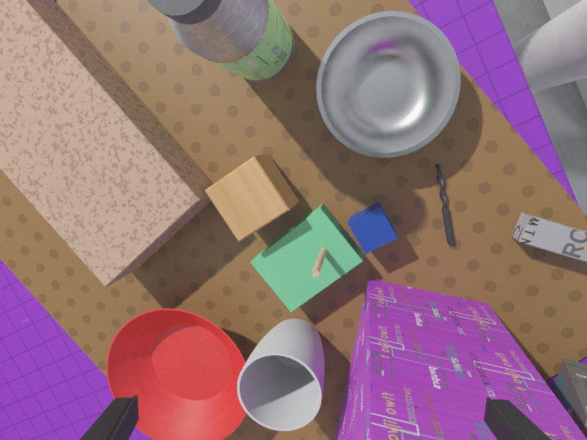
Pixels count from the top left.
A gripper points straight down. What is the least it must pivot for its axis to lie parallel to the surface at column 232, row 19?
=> 21°
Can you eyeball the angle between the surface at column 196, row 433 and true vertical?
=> 40°
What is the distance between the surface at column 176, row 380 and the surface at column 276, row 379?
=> 9 centimetres
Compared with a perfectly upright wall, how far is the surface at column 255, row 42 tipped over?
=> 0°
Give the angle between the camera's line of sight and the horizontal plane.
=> 75°
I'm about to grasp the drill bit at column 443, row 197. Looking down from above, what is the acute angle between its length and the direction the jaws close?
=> 76°
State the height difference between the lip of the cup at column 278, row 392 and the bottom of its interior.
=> 6 centimetres
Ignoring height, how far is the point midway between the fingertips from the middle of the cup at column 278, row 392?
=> 9 centimetres
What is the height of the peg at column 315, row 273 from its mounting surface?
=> 5 centimetres
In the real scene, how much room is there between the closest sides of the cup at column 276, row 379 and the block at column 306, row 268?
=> 1 centimetre
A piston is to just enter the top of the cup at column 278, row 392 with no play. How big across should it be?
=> 5 centimetres
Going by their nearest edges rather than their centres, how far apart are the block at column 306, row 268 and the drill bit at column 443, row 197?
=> 6 centimetres
